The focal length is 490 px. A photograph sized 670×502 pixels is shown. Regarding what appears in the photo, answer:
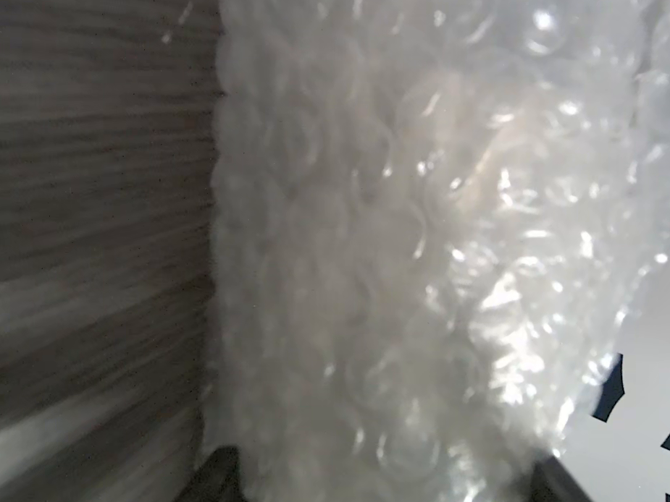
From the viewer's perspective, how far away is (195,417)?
11.4 centimetres

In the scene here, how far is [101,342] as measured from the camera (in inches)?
3.47

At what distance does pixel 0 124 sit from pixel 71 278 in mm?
25

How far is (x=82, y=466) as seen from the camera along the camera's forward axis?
3.62 inches

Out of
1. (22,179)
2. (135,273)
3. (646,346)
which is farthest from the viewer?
(646,346)

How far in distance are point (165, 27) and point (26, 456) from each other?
0.220 feet

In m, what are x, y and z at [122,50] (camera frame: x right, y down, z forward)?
(-0.032, -0.029, 0.073)

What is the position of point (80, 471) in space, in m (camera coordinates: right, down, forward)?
(-0.044, 0.036, 0.092)

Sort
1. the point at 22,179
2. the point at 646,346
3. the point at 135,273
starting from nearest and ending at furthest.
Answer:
the point at 22,179 < the point at 135,273 < the point at 646,346

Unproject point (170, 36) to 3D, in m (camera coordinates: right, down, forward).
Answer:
(-0.026, -0.033, 0.078)

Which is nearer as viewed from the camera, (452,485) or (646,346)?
(452,485)

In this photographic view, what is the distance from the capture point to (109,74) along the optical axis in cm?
7.3

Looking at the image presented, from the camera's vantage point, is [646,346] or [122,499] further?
[646,346]

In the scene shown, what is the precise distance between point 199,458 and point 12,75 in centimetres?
8.6

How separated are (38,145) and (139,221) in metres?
0.021

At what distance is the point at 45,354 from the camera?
0.262 feet

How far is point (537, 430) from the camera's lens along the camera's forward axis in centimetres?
8.5

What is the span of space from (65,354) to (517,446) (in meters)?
0.076

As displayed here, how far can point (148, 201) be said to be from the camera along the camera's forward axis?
0.284 ft

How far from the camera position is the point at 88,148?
0.074 metres

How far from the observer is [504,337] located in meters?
0.080
